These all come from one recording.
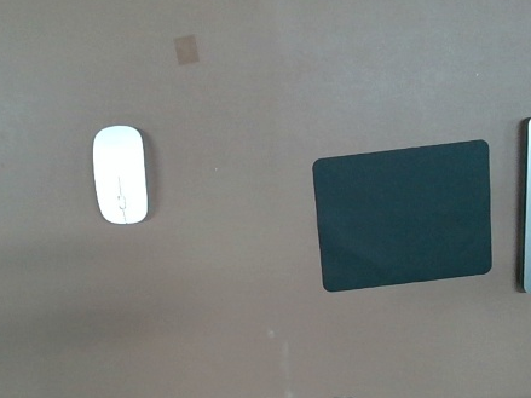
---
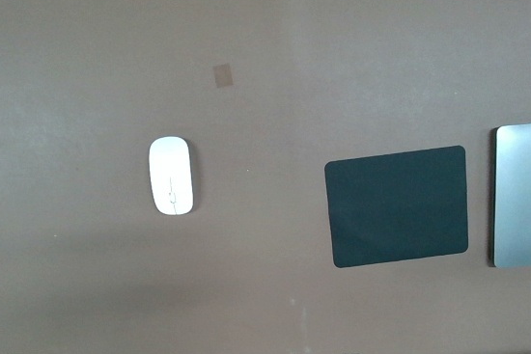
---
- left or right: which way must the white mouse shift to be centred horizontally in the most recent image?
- Right.
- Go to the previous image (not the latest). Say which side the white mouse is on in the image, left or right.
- Left.
